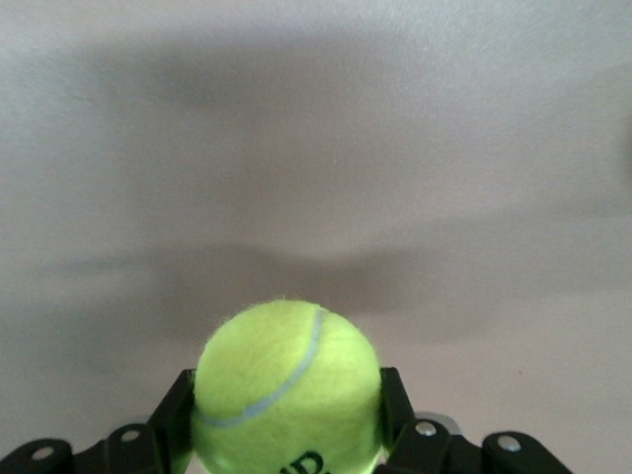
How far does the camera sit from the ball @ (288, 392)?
12.1 centimeters
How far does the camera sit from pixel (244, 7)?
16.6 centimeters
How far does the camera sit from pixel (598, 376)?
23.7 centimeters
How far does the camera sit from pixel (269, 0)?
16.5 centimeters
